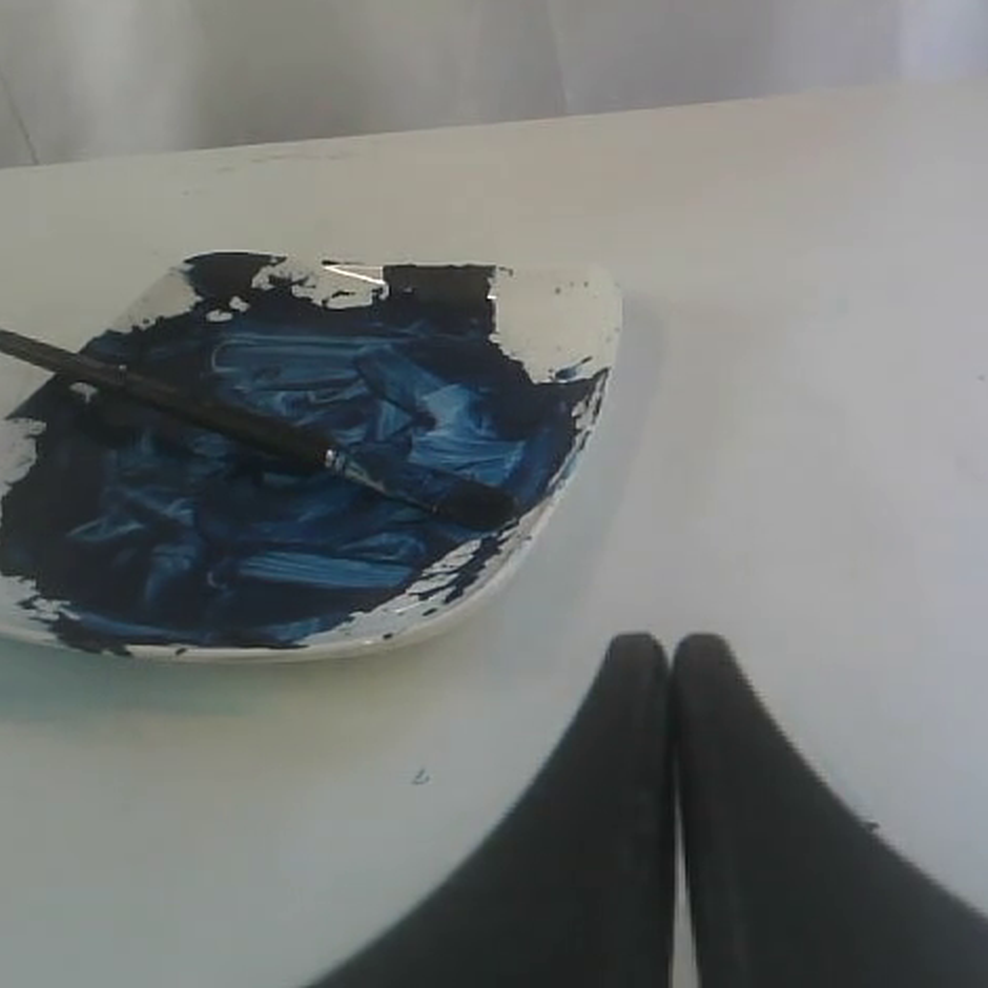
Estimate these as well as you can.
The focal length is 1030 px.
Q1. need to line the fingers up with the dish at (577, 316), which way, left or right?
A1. Left.

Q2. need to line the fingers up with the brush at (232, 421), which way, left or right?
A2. Left.

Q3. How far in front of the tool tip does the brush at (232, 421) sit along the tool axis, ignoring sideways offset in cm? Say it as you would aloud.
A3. Twenty-eight centimetres.

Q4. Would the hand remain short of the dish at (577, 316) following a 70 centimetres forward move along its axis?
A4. No.

